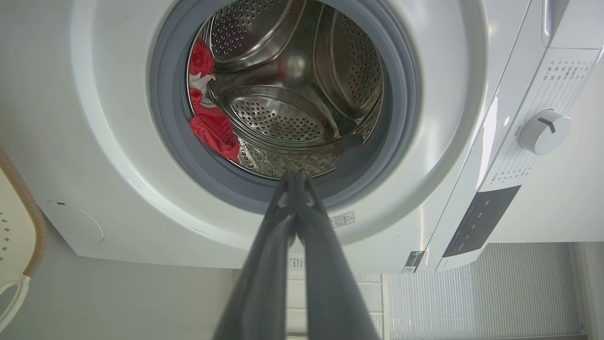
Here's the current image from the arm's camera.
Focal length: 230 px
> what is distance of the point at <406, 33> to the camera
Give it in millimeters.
250 mm
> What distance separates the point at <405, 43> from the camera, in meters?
0.253 m
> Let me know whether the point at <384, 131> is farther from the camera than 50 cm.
No
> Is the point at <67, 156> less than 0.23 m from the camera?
No
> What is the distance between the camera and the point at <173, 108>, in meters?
0.316 m
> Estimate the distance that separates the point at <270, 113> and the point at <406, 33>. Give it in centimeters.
50.5 cm
